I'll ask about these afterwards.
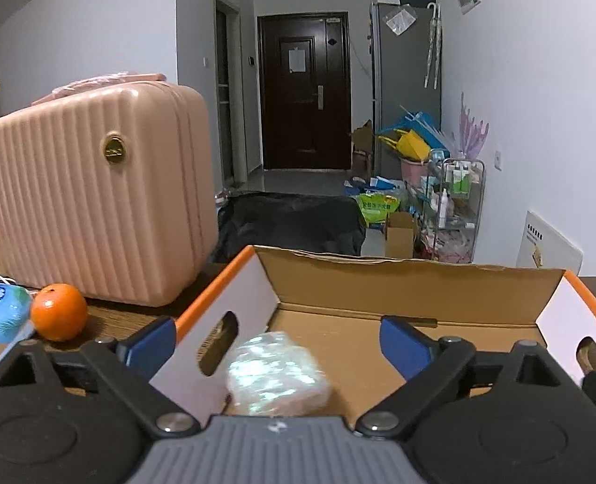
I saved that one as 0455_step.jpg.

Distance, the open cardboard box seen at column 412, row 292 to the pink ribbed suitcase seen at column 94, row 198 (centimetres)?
Roughly 32.1 centimetres
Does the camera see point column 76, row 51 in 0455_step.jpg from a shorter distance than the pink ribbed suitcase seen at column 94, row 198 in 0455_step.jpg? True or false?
False
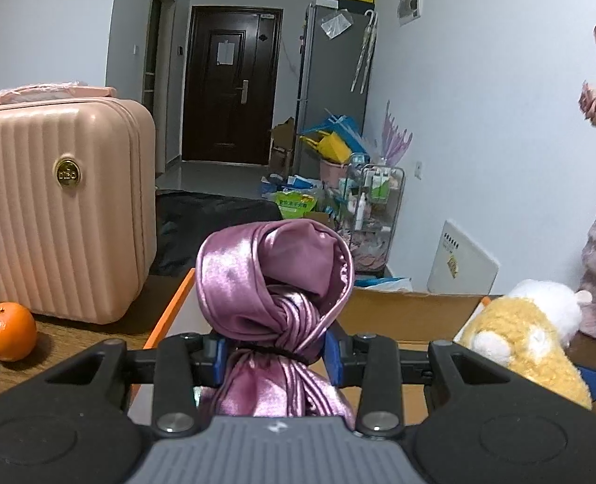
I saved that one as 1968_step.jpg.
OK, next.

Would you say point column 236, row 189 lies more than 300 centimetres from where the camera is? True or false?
True
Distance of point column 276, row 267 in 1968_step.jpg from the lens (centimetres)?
Roughly 12.8 centimetres
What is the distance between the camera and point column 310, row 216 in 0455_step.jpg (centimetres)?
Roughly 111.1 centimetres
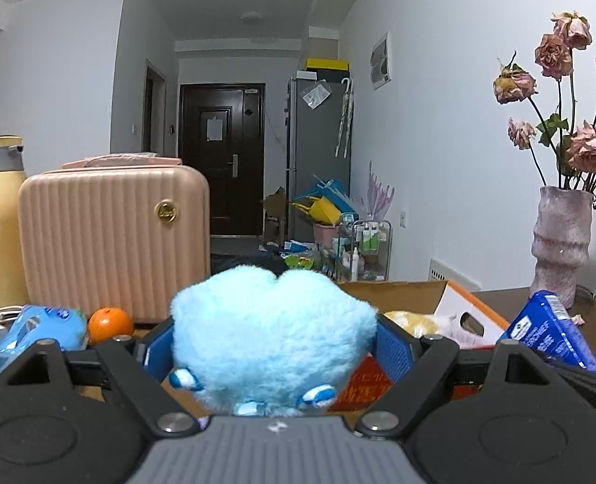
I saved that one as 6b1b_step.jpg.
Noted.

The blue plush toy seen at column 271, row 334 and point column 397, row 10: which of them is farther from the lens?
Point column 397, row 10
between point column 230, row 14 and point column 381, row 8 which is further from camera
Point column 230, row 14
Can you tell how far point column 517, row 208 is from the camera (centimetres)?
Roughly 98.2 centimetres
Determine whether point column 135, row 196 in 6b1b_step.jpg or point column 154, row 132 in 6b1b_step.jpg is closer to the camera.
Point column 135, row 196 in 6b1b_step.jpg
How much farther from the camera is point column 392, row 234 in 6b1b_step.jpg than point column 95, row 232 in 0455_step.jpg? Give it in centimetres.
181.7 centimetres
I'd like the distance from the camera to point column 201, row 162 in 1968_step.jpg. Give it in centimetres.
Roughly 455.4 centimetres
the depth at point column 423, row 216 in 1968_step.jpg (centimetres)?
Roughly 164.7 centimetres
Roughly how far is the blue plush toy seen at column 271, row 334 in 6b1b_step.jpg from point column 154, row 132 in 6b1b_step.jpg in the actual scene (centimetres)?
Roughly 415.6 centimetres
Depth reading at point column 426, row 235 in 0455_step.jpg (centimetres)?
Roughly 200.0 centimetres
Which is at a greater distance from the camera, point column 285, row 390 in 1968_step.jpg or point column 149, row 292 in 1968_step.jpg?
Point column 149, row 292 in 1968_step.jpg
